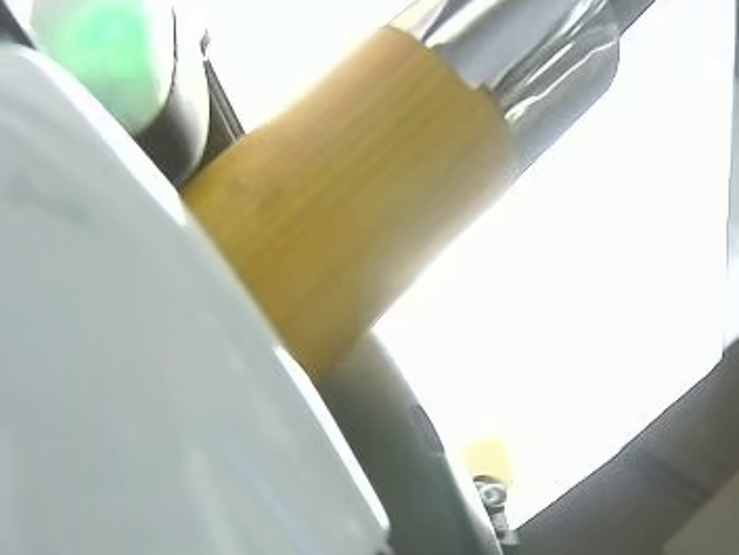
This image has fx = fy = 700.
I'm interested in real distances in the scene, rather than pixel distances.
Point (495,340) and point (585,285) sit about nine centimetres from each other.
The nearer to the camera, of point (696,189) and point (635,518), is point (696,189).
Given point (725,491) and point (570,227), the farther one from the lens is point (725,491).
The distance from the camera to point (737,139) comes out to fifty-eight centimetres.
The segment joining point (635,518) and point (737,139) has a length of one hundred sixty-nine centimetres.
